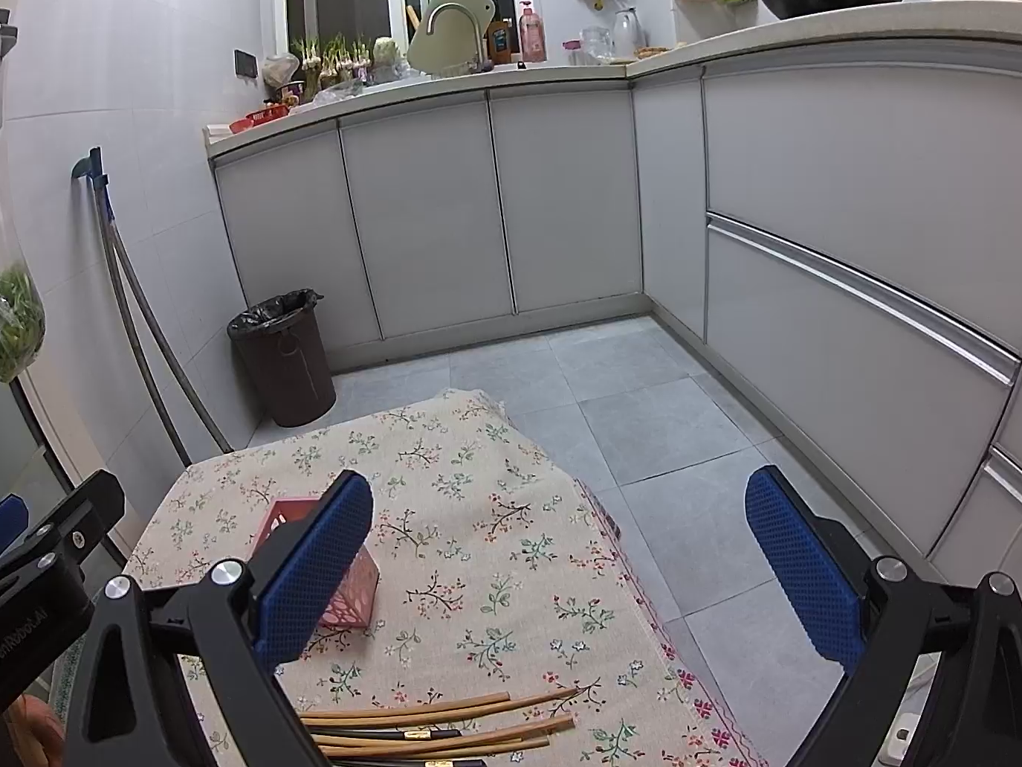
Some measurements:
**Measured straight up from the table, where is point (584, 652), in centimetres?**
around 0.0 cm

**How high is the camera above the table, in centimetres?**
around 35.2 cm

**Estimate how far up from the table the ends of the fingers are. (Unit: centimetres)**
around 25.7 cm

